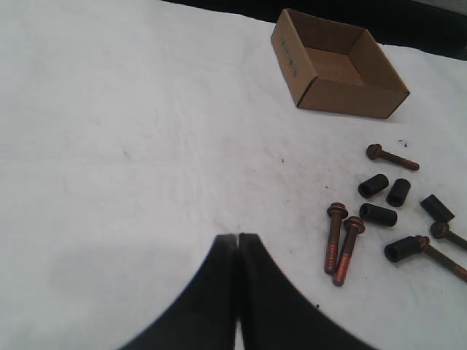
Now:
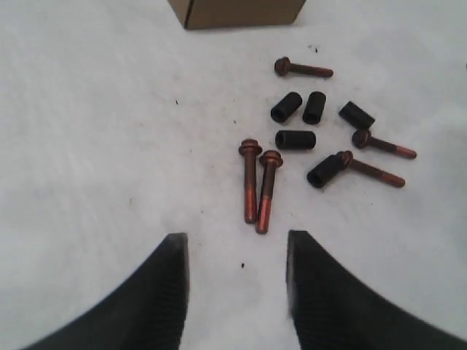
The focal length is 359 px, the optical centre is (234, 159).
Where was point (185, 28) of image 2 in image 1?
[297, 106]
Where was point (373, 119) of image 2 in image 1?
[452, 216]
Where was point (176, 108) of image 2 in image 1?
[282, 165]
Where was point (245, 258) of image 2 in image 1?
[320, 301]
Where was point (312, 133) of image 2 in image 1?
[395, 212]
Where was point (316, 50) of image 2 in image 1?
[405, 145]
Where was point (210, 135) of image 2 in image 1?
[305, 192]
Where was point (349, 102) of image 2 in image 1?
[432, 195]
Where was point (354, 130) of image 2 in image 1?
[433, 221]
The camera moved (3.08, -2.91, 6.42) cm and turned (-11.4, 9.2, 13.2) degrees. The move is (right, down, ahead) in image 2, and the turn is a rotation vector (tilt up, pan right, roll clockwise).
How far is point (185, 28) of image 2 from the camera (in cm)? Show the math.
Same point in image 1: (297, 106)
Lens distortion: small
Without the rotation = (297, 106) rotated by (11.4, -9.2, -13.2) degrees = (218, 24)
Parallax in x = 218 - 185 = 33 px
Pixels from centre = 218 - 234 = -16 px
Depth = (focal length * move right - pixels from centre * move ahead) / parallax = (359 * 3.08 - (-16) * 6.42) / 33 = (1105.72 - (-102.72)) / 33 = 1208.44 / 33 = 36.6 cm
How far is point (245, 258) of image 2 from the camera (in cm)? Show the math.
Same point in image 1: (320, 301)
Lens distortion: small
Without the rotation = (320, 301) rotated by (11.4, -9.2, -13.2) degrees = (278, 206)
Parallax in y = 206 - 258 = -52 px
Pixels from centre = 206 - 159 = 47 px
Depth = (focal length * move down - pixels from centre * move ahead) / parallax = (359 * (-2.91) - 47 * 6.42) / (-52) = (-1044.69 - 301.74) / (-52) = -1346.43 / (-52) = 25.9 cm
